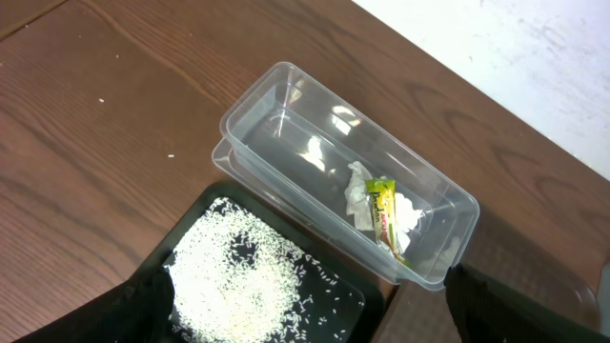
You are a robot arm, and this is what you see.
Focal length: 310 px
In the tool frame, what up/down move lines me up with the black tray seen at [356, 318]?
It's 11 inches down in the gripper's frame.
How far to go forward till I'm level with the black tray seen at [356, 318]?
About 8 inches along the axis.
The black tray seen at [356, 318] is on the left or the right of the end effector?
Right, no doubt.
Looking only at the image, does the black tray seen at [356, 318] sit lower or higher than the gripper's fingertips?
In the image, the black tray seen at [356, 318] appears lower than the gripper's fingertips.
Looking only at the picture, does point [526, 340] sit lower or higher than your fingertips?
Point [526, 340] is lower in the picture.
